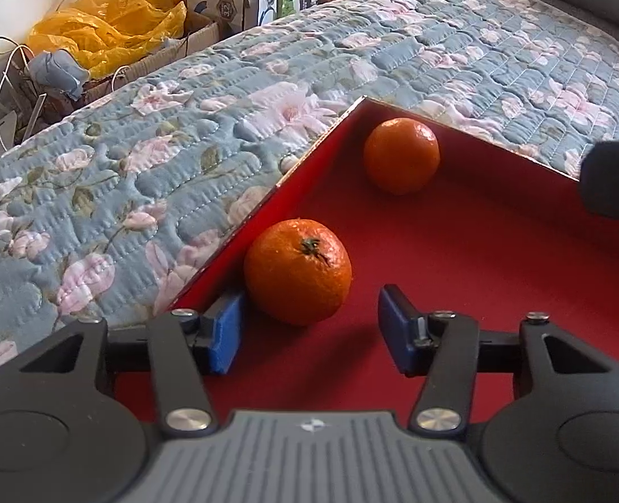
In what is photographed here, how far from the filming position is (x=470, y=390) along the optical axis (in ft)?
0.24

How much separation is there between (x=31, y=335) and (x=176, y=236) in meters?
0.08

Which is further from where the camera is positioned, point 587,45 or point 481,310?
point 587,45

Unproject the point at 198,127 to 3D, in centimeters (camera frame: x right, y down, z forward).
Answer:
(-6.5, -7.1, 23.4)

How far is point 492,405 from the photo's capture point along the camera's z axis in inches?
5.74

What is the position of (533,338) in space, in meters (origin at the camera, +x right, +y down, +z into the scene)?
(0.052, 0.022, 0.087)

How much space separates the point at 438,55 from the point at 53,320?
33.4 cm

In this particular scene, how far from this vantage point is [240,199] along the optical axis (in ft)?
0.67

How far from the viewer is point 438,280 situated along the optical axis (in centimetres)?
18.4

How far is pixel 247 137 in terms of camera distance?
9.23 inches

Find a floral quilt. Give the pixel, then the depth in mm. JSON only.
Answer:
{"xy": [371, 55], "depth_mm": 302}

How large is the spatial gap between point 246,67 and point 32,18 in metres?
0.95

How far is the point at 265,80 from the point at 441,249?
168mm

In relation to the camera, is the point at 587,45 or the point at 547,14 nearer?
the point at 587,45

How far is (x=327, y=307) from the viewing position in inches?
5.92

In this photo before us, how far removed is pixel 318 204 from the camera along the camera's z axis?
0.669 feet

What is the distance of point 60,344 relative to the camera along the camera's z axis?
8.1 centimetres

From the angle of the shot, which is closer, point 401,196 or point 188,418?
point 188,418

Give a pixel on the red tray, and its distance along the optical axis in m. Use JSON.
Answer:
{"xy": [541, 270], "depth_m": 0.187}
